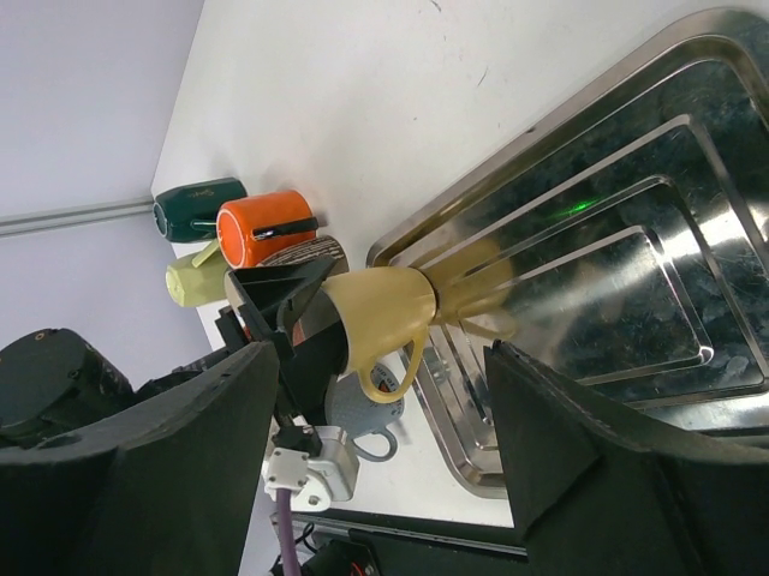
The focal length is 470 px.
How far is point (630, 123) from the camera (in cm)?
26.2
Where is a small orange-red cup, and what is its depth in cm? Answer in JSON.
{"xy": [242, 216], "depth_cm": 49.8}
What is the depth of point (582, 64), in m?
0.272
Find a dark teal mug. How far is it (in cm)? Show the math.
Position in the image: (185, 210)
Edge pixels: (196, 184), (206, 238)
Apparent size = sqrt((206 - 196)^2 + (238 - 184)^2) = 55 px
Actual size ≈ 7.3 cm
Depth = focal length * actual size / apparent size = 470 * 7.3 / 55 = 62.4 cm
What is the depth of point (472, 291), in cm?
38.5
